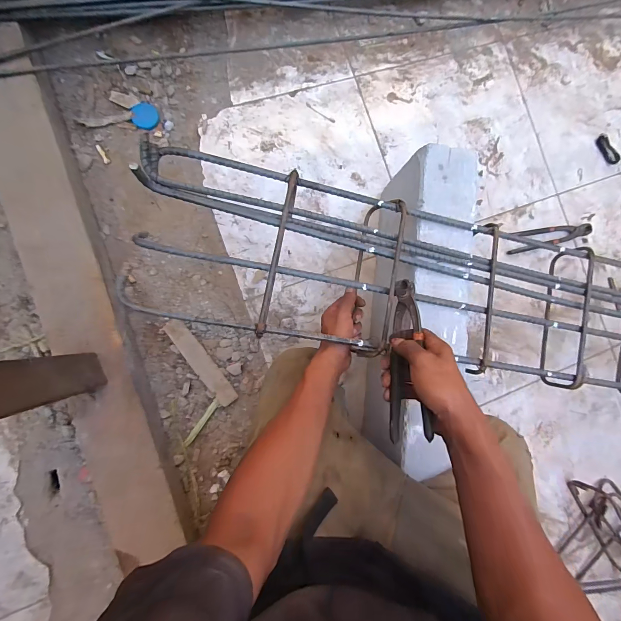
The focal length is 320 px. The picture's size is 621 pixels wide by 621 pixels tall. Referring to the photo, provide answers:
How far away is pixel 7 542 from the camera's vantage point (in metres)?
0.570

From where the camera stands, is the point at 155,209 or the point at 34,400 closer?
the point at 34,400

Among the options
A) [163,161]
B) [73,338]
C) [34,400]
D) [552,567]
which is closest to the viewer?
[552,567]

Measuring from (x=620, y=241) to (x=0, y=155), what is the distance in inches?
53.49

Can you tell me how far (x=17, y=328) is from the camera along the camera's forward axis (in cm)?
61.1

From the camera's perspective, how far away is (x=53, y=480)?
59.9cm

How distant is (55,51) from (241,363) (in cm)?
72.8

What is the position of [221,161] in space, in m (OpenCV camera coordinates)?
(-0.127, -0.213, 0.463)

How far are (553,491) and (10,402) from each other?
3.361ft

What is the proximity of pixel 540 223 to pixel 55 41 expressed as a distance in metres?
1.116

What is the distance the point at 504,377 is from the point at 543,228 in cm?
37.2

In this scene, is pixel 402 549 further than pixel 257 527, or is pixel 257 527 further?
pixel 402 549

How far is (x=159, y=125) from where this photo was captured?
0.679 meters

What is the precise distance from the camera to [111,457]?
57.2cm

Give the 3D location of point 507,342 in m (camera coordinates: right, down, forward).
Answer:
(0.462, 0.075, 0.760)

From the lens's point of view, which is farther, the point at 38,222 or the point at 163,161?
the point at 163,161

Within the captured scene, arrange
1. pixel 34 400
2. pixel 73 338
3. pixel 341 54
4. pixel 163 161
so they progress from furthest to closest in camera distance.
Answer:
pixel 341 54
pixel 163 161
pixel 73 338
pixel 34 400

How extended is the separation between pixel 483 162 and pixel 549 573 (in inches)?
31.02

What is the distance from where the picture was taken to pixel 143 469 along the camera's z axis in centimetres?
56.5

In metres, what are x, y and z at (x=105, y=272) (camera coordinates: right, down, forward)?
(-0.381, -0.071, 0.602)

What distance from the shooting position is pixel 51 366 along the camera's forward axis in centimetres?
44.4

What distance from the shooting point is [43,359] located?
43.0cm

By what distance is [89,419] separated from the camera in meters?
0.571
